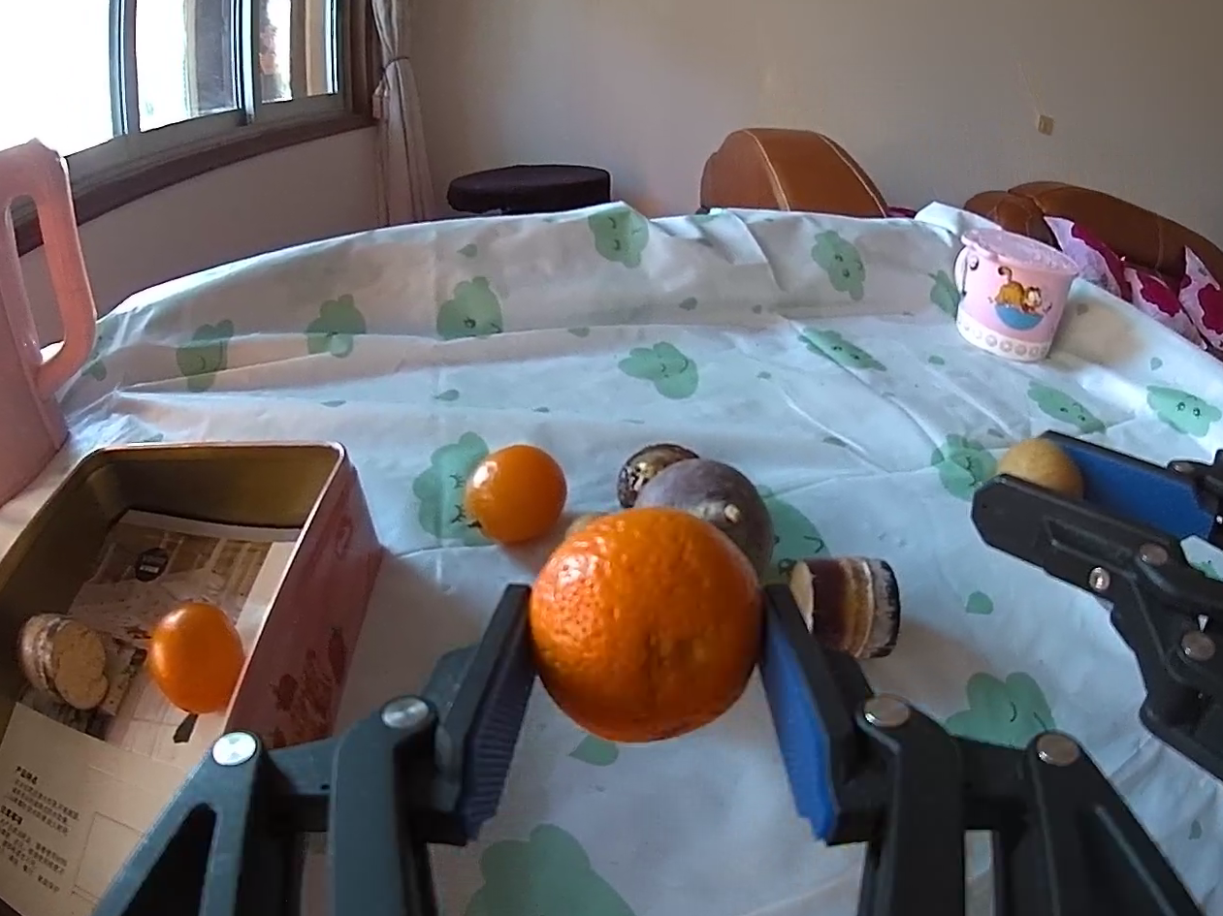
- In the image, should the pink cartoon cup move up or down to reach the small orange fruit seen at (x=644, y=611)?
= down
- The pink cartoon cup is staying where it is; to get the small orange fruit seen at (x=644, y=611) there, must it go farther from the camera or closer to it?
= farther
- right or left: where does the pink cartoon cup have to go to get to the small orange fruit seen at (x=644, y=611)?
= left
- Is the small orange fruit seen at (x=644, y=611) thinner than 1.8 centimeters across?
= No
